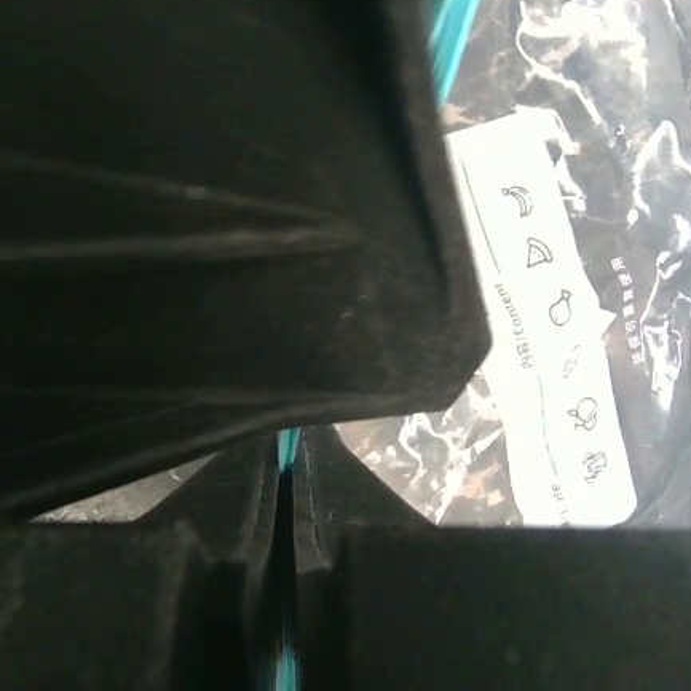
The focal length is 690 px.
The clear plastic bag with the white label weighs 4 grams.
- Distance of the point located at (288, 449) from the lens, in centimetres?
- Approximately 10.9 cm
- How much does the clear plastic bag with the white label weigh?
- 4 grams
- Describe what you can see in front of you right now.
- A large dark shape, likely part of my gripper, covers much of the view. Behind it is a shiny clear plastic bag with a white label showing small food drawings, and there are strips of teal in view. A speckled surface shows in places.
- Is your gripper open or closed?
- It looks closed or nearly closed.
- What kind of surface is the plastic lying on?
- It seems to be lying on a speckled, stone-like surface in mottled brown and grey.
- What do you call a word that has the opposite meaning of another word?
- A word with the opposite meaning of another is called an antonym.
